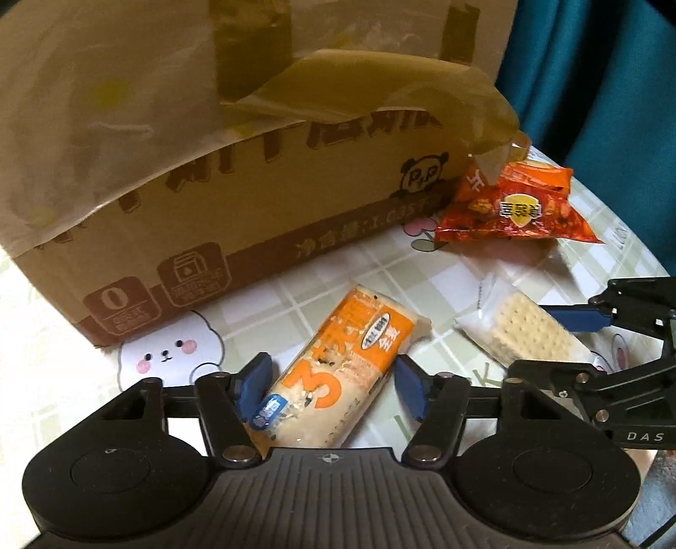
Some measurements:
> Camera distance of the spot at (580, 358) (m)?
about 0.152 m
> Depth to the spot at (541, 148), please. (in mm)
about 449 mm
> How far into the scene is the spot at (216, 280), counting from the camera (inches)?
about 6.8 in
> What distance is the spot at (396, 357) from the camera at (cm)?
about 14.4 cm
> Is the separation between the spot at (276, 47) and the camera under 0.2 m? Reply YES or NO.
YES
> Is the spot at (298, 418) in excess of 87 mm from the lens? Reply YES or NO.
YES
